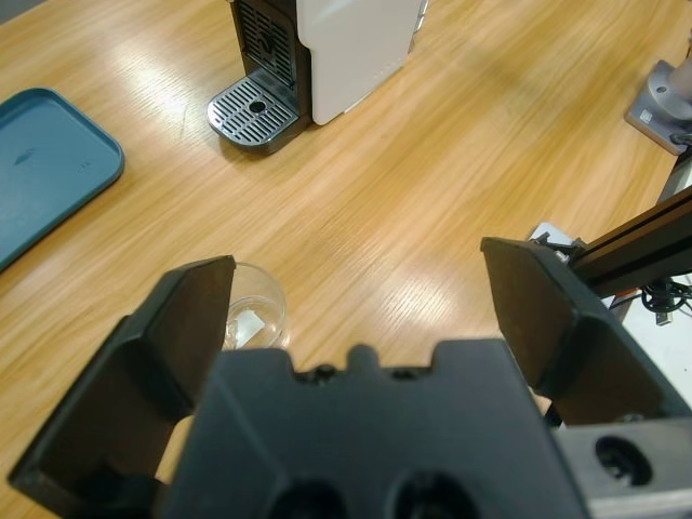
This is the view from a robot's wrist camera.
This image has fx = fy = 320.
Q1. Depth ordering question: the point at (152, 97) in front of the point at (359, 309) relative to the camera? Yes or no?
A1. No.

Q2. Depth ordering question: the point at (422, 96) in front of the point at (34, 237) relative to the camera? Yes or no?
A2. No.

Q3. Depth ordering question: the point at (384, 72) in front of the point at (479, 41) relative to the camera? Yes or no?
A3. Yes.

Q4. For the log: distance between the point at (359, 309) and the point at (152, 97)? A rough figure will do. Tell me briefly.
A4. Straight line: 14 in.

Q5. Is the point at (182, 47) less than 25 in out from the lens? Yes or no?
A5. Yes.

Q6. what's the real distance the point at (34, 237) to the point at (422, 96)
A rough figure will do. Tell me briefly.
A6. I'd say 18 in.

Q7. Using depth, how far is the point at (479, 41) from the point at (182, 47)? A rough figure will do. Tell me briefly.
A7. Best guess: 17 in.

